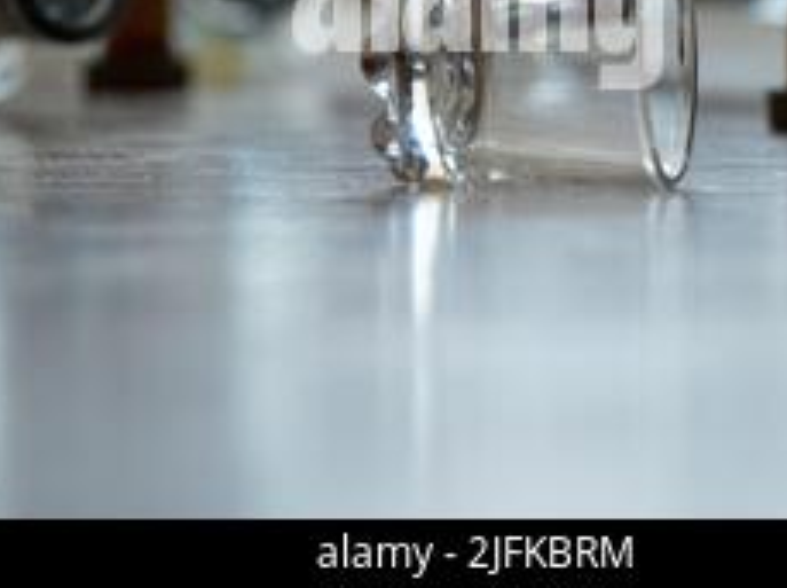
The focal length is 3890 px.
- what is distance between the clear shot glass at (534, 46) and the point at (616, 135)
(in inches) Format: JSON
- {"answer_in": 1.0}
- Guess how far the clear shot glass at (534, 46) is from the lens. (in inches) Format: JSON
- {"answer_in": 29.8}
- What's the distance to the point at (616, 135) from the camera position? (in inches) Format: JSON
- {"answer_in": 30.0}
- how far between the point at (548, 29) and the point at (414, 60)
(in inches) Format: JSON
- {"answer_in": 1.2}
